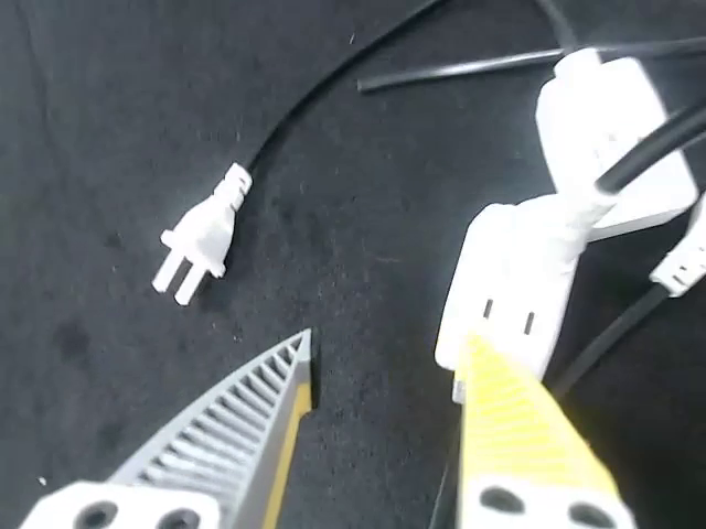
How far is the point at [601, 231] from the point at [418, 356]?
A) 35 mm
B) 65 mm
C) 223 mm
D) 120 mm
B) 65 mm
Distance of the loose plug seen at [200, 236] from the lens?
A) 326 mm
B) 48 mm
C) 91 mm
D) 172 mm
D) 172 mm
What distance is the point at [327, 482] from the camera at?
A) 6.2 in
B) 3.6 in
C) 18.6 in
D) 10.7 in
A) 6.2 in
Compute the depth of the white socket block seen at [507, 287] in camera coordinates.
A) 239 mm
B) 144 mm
B) 144 mm
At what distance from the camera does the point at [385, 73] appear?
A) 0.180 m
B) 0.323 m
A) 0.180 m
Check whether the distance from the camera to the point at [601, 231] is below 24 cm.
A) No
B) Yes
B) Yes
